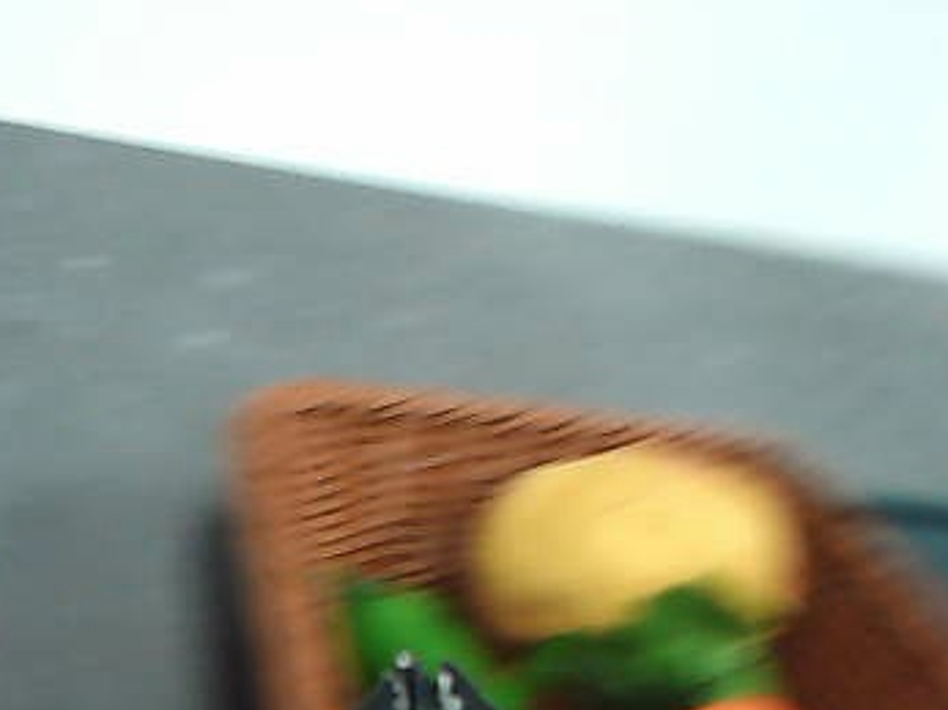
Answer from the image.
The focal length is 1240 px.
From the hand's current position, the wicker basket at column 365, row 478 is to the left.
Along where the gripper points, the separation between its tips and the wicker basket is 23.6 cm.
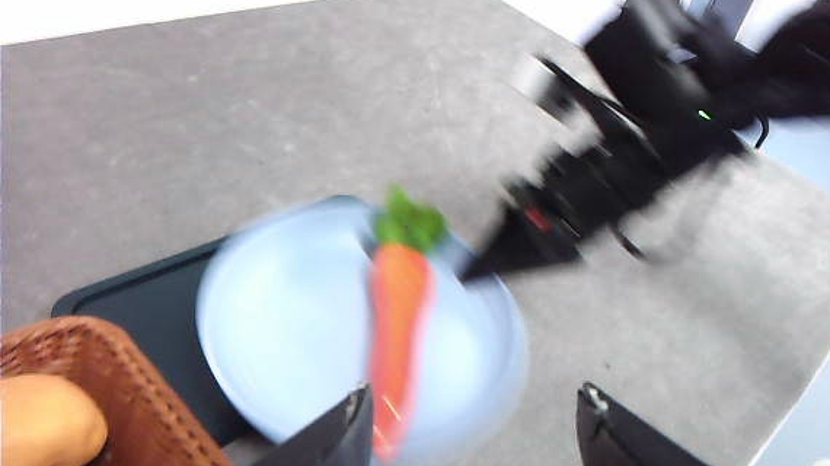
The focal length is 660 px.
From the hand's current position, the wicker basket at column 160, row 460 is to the left.
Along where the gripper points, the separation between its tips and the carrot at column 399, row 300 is 34.5 cm.
